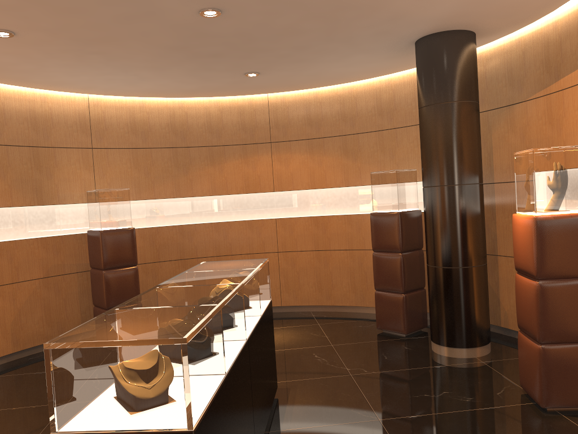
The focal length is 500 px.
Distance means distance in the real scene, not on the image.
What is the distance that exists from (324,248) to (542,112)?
352cm

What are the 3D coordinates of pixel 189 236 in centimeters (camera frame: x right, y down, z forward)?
(-148, 29, 750)

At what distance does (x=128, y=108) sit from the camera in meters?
7.14

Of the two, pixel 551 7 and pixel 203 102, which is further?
pixel 203 102

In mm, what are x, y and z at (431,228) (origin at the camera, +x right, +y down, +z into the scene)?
(1493, 115, 5243)

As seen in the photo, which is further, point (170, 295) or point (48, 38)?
point (48, 38)

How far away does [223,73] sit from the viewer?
20.0ft

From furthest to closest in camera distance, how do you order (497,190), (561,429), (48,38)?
(497,190) → (48,38) → (561,429)

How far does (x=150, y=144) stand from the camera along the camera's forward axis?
728 centimetres

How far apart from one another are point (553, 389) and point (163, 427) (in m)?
3.08

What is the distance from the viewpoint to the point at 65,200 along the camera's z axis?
21.7 feet

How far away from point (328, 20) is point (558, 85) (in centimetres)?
229

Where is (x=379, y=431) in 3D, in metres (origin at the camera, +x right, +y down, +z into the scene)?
(0.66, 1.57, 3.67)

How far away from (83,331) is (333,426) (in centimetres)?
229

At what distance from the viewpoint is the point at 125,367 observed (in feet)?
6.61

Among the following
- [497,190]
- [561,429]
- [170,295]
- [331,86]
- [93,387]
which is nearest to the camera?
[93,387]

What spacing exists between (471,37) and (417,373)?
337cm

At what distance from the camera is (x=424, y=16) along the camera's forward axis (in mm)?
4546

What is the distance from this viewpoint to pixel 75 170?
6707mm

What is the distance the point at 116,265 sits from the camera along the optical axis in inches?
244

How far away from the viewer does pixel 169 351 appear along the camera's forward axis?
6.55ft

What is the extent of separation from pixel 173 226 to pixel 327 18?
13.4 feet

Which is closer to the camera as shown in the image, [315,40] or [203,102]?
[315,40]
